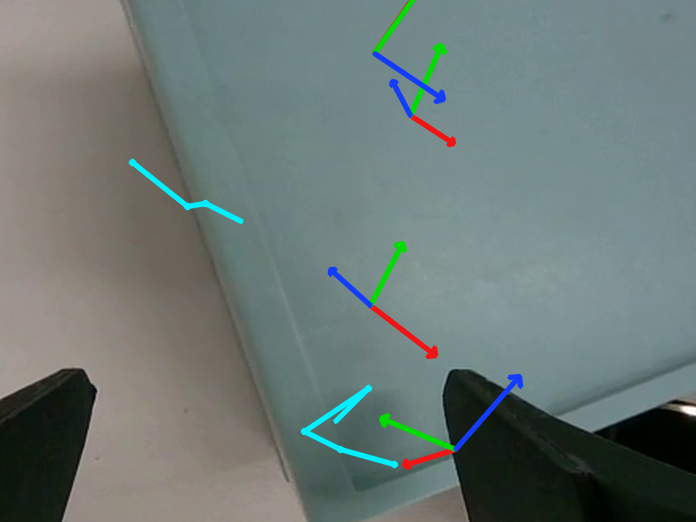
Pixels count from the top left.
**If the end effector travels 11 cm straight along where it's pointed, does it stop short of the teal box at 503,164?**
No

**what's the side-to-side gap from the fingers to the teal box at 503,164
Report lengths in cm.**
6.8 to the right

